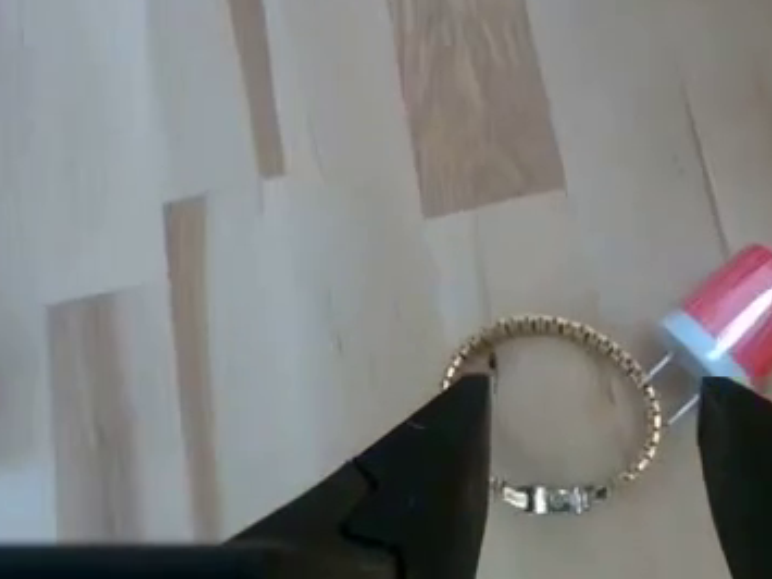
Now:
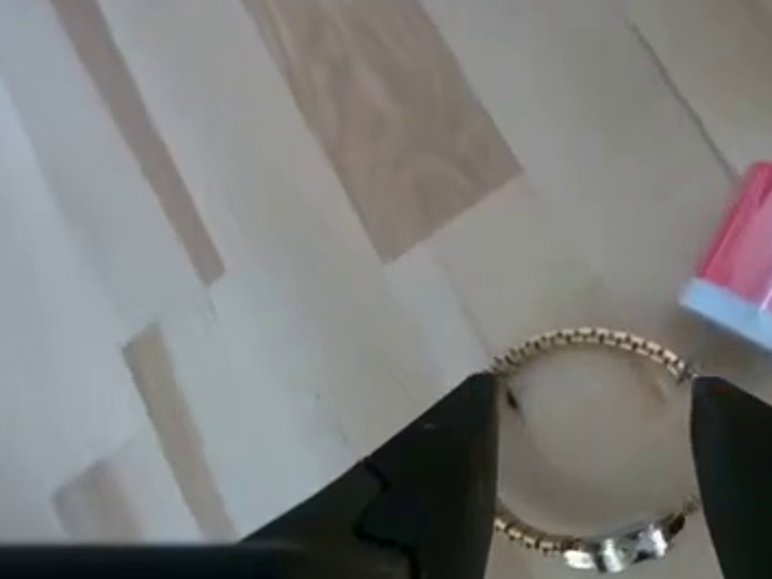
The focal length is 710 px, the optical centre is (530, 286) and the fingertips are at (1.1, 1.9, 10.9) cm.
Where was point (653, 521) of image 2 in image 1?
[580, 485]
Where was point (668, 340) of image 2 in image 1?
[638, 353]
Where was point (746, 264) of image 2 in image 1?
[724, 314]
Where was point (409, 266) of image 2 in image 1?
[446, 227]
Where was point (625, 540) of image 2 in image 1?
[554, 492]
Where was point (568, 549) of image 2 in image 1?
[505, 486]
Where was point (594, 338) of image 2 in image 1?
[581, 333]
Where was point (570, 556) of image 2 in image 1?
[507, 492]
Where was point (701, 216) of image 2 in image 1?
[692, 268]
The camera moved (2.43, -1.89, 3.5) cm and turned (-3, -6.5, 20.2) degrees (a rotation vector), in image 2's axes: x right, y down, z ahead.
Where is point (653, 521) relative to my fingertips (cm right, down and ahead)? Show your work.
Same point in image 1: (580, 485)
Lens distortion: small
With the camera's turn undone = (580, 485) rotated by (3, 6.5, -20.2) degrees = (719, 406)
Disparity in y = 406 − 521 = -115 px
Pixels from centre = 406 − 286 = 120 px
Depth = (focal length × move down − pixels from centre × move ahead) ÷ disparity = (710 × (-1.89) − 120 × 3.5) ÷ (-115) = (-1341.9 − 420) ÷ (-115) = -1761.9 ÷ (-115) = 15.3 cm
Right of the camera = (x − centre x) × depth ÷ focal length = (653 − 530) × 15.3 ÷ 710 = 2.7 cm
Down from the camera = (y − centre y) × depth ÷ focal length = (521 − 286) × 15.3 ÷ 710 = 5.1 cm
Offset = (right, down, depth) − fingertips = (2.7, 5.1, 15.3) − (1.1, 1.9, 10.9) = (1.6, 3.2, 4.4) cm
Between the fingers? no
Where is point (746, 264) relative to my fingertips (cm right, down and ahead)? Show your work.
Same point in image 1: (724, 314)
Lens distortion: small
With the camera's turn undone = (724, 314) rotated by (3, 6.5, -20.2) degrees = (804, 192)
Disparity in y = 192 − 264 = -72 px
Pixels from centre = 192 − 286 = -94 px
Depth = (focal length × move down − pixels from centre × move ahead) ÷ disparity = (710 × (-1.89) − (-94) × 3.5) ÷ (-72) = (-1341.9 − (-329)) ÷ (-72) = -1012.9 ÷ (-72) = 14.1 cm
Right of the camera = (x − centre x) × depth ÷ focal length = (746 − 530) × 14.1 ÷ 710 = 4.3 cm
Down from the camera = (y − centre y) × depth ÷ focal length = (264 − 286) × 14.1 ÷ 710 = -0.4 cm
Offset = (right, down, depth) − fingertips = (4.3, -0.4, 14.1) − (1.1, 1.9, 10.9) = (3.2, -2.3, 3.2) cm
Between the fingers? no
